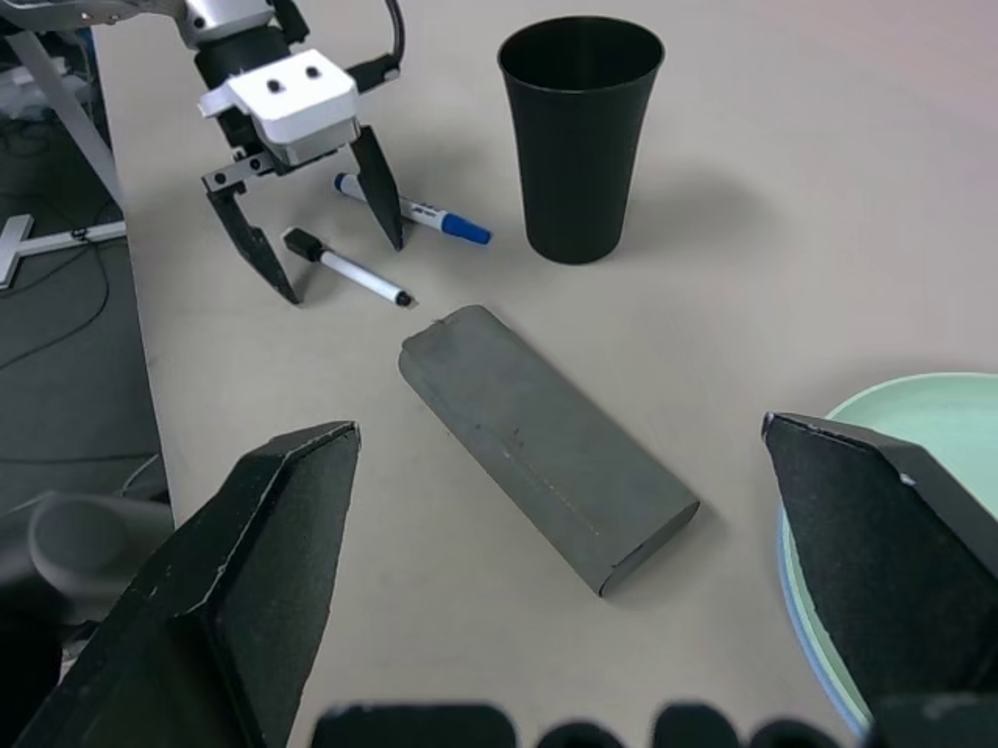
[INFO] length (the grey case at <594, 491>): 15.1 cm
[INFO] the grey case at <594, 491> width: 5.6 cm
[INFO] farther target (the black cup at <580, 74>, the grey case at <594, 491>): The black cup
